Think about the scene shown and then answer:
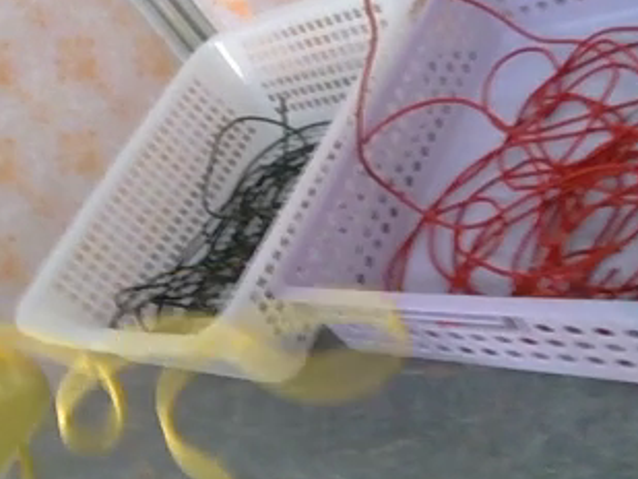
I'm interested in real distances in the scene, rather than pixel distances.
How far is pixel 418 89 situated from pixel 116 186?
0.274 m

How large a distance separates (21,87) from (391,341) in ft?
1.590

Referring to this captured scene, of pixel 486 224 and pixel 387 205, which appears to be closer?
pixel 486 224

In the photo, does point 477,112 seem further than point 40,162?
No

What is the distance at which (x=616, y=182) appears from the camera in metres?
0.502

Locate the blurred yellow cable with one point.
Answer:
[170,424]

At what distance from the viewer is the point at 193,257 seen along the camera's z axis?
714 millimetres

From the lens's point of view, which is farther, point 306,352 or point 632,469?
point 306,352

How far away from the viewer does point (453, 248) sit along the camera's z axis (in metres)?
0.547

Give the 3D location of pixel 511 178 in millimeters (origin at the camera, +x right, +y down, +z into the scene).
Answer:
(127, -40, 553)

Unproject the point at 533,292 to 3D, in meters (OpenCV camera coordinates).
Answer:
(0.123, 0.031, 0.476)

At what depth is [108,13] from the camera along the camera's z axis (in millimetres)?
842

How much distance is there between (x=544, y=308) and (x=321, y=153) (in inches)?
7.90

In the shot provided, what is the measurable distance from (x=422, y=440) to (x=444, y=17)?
0.326 m

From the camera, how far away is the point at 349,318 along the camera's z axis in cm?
49.2

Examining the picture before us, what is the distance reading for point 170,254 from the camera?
0.715 metres

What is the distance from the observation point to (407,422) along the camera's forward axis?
0.479m

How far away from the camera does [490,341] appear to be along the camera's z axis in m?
0.437
